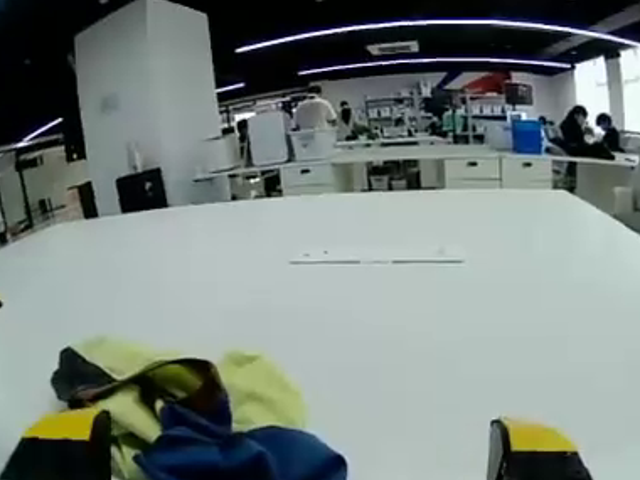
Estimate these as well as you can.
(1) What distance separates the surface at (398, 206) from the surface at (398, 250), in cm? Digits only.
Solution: 35.6
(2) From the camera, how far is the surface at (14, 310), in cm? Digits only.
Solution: 49.0
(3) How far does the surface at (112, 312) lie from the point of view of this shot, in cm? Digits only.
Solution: 46.7
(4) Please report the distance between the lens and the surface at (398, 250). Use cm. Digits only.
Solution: 59.8
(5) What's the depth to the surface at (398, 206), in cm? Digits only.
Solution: 93.0
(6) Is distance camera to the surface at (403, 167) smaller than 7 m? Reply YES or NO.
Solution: YES
